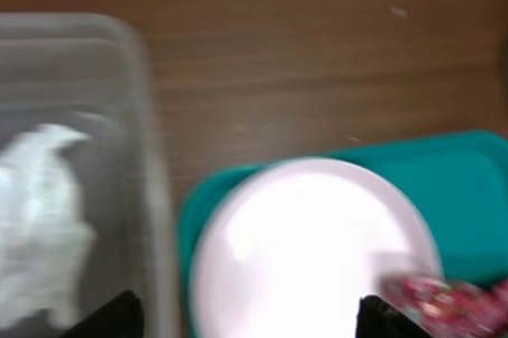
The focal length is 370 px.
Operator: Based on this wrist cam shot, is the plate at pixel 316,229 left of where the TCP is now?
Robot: No
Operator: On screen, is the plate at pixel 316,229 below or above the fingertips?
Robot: Above
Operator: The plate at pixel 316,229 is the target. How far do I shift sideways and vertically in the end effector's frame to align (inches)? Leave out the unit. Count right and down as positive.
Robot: [2.0, 3.4]
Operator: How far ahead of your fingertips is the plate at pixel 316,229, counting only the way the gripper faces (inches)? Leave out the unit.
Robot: 6.5
